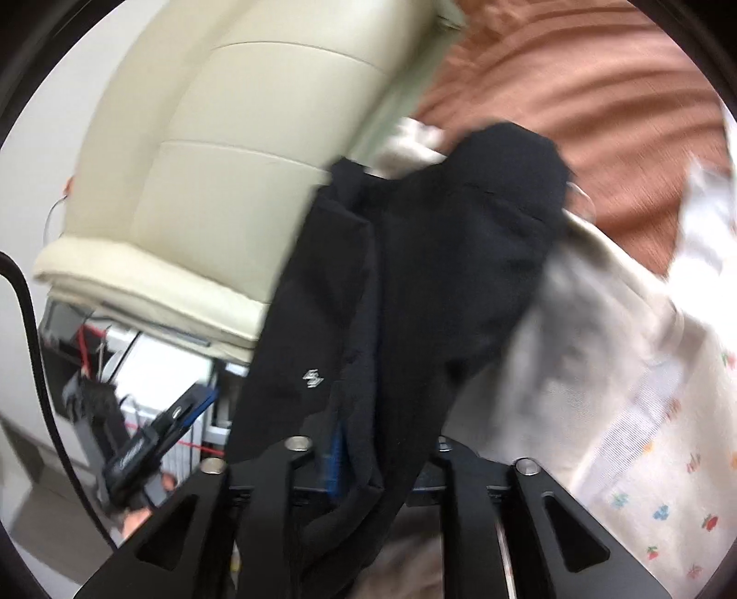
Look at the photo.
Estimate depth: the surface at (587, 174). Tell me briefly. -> About 8.8 cm from the camera.
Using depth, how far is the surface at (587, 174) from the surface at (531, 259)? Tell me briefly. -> Roughly 5.5 cm.
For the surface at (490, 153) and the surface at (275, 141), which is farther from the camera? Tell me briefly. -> The surface at (275, 141) is farther.
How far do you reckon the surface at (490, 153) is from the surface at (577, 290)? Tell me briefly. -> I'd say 6.9 cm.
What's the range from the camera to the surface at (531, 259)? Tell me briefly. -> The depth is 9.7 cm.
